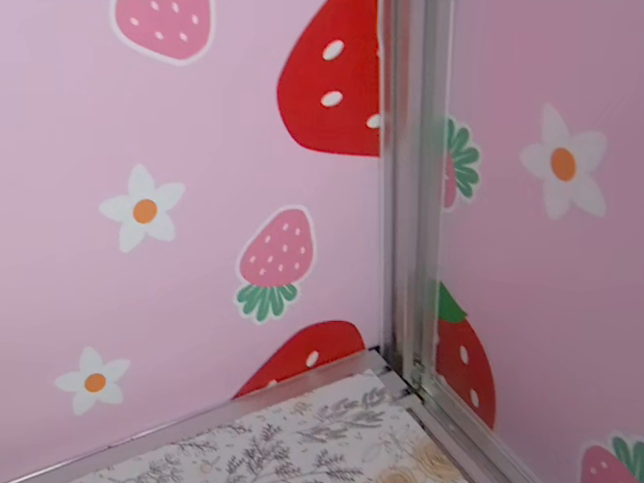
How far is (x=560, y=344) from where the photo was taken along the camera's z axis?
19.77 inches

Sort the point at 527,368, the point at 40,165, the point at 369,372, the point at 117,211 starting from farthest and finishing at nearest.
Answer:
the point at 369,372
the point at 527,368
the point at 117,211
the point at 40,165

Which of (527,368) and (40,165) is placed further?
(527,368)

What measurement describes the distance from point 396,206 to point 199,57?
20.4 centimetres

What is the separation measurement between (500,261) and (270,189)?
6.62 inches

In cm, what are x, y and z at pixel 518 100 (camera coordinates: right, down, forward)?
(10.9, -7.9, 46.5)

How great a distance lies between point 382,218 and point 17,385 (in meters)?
0.330

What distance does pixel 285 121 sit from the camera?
505 mm

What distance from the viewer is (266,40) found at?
0.472m

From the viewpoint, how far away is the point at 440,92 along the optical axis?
51.9 centimetres

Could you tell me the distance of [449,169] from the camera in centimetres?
54.3

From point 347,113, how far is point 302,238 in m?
0.098

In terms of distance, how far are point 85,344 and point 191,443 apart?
0.119 metres

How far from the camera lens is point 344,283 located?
600 millimetres

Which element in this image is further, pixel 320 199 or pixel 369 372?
pixel 369 372

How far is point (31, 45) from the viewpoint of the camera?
392 mm

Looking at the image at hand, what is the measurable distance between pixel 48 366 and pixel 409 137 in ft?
1.062

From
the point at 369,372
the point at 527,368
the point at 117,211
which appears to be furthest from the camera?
the point at 369,372

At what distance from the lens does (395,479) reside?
506mm

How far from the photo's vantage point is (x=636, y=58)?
395 millimetres

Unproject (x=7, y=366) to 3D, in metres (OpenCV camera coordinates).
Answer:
(-0.249, 0.094, 0.472)

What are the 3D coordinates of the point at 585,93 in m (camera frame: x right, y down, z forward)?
(0.131, -0.073, 0.424)
